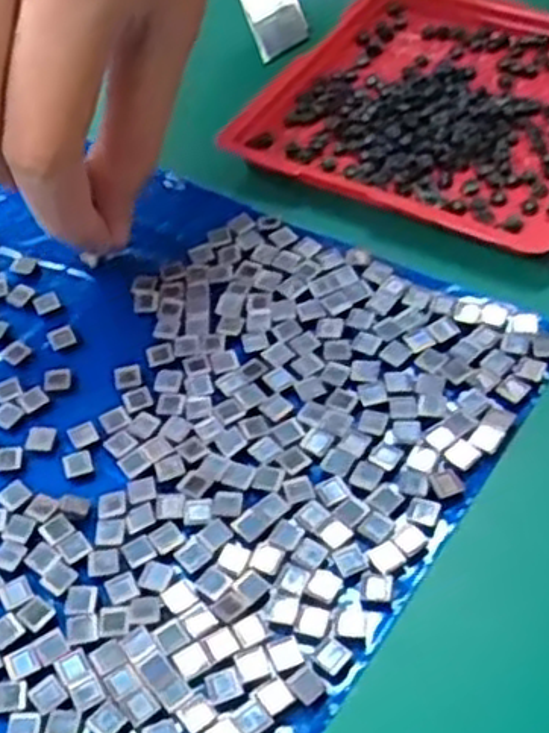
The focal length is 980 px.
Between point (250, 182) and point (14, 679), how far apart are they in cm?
15.1

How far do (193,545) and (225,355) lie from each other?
5.2 cm

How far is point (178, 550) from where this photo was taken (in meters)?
0.199

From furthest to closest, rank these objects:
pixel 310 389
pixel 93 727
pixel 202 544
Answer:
pixel 310 389 > pixel 202 544 > pixel 93 727

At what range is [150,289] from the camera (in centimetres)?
25.1

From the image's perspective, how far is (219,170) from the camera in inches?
10.99

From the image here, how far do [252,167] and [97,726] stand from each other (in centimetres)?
16.1

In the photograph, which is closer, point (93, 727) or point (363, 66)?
point (93, 727)

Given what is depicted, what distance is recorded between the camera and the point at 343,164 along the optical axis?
0.914 ft

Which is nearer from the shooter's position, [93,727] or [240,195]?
[93,727]

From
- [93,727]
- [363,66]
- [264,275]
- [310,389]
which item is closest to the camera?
[93,727]

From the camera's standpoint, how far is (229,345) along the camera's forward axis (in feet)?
0.776

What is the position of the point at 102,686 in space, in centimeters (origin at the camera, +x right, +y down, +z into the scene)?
(-3.2, 6.0, 18.1)

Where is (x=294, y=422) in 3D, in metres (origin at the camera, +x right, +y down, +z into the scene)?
(0.005, 0.013, 0.219)

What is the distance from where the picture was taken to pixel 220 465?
0.697 ft

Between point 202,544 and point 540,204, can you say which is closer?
point 202,544

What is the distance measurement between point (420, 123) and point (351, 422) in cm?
10.5

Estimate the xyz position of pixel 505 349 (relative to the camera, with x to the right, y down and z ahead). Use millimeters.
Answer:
(53, -4, 228)

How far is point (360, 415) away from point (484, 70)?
5.41 inches

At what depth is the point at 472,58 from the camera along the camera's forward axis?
307 mm

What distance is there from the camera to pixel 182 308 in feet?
0.807

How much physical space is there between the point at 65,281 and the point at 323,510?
0.099 meters

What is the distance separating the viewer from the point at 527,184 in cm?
26.6
